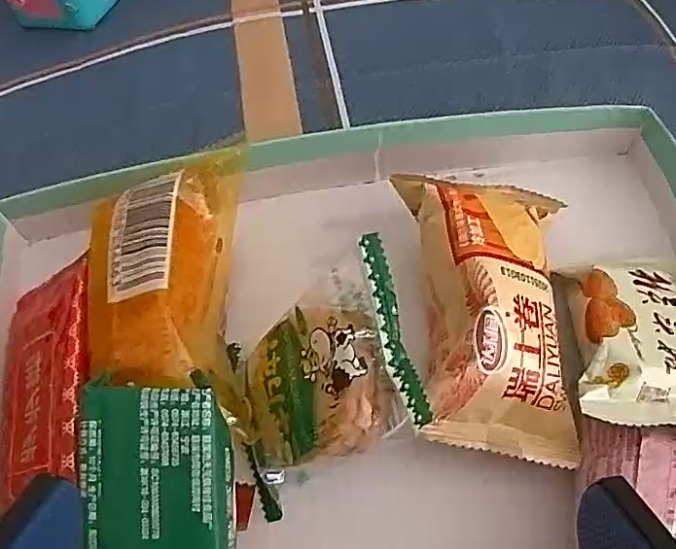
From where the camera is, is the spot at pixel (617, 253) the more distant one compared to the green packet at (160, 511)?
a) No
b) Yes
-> b
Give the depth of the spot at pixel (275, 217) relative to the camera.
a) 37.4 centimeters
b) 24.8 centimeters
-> b
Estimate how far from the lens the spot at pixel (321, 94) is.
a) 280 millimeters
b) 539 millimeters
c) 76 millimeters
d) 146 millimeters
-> a
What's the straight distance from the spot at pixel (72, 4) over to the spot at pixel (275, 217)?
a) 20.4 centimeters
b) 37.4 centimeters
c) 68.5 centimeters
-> a
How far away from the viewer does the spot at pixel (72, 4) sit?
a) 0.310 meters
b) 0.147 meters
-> a
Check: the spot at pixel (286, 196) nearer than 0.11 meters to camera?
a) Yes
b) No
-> b
